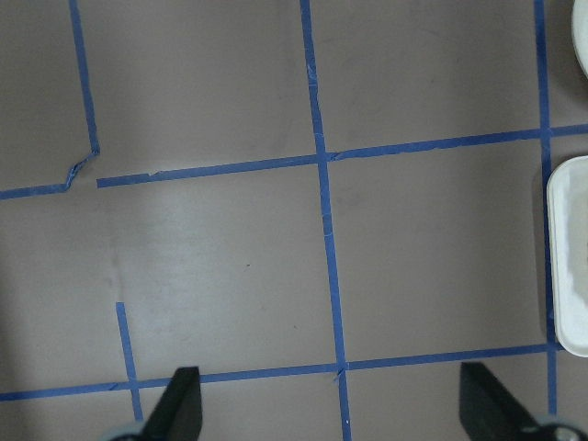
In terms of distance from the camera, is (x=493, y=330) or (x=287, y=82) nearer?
(x=287, y=82)

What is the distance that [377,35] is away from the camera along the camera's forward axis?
1.462ft

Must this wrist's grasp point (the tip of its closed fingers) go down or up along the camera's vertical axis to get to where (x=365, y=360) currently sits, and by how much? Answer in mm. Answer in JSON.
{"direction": "down", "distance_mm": 105}

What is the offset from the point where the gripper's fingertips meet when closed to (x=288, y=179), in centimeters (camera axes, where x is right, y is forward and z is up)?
(-1.9, 30.9, 10.3)

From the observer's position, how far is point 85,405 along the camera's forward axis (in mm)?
514

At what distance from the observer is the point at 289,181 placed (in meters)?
0.469

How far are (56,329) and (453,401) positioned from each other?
18.60 inches

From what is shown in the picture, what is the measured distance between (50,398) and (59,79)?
1.228 feet

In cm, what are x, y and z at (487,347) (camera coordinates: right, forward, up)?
(21.9, 48.8, -14.5)

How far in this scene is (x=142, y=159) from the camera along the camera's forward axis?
470 millimetres

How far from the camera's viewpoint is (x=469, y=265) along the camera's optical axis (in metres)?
0.475

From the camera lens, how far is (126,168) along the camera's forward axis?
472 millimetres

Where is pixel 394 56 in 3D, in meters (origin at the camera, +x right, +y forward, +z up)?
(0.103, 0.448, 0.172)

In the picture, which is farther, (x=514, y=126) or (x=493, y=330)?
(x=493, y=330)

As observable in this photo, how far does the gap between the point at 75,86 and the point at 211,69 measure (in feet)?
0.492

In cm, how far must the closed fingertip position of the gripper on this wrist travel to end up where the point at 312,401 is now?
37.7

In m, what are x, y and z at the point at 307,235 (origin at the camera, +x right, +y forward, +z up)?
(0.013, 0.477, -0.017)

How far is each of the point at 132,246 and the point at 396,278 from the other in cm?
29.9

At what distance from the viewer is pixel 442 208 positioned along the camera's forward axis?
0.468m

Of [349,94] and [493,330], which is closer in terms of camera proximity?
[349,94]

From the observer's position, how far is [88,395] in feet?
1.680

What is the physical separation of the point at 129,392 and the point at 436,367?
36.4 cm

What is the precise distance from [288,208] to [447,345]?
242 mm

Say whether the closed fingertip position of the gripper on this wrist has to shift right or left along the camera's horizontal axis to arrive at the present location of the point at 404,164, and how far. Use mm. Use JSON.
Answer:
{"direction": "right", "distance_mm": 106}

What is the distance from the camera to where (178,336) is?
0.498m
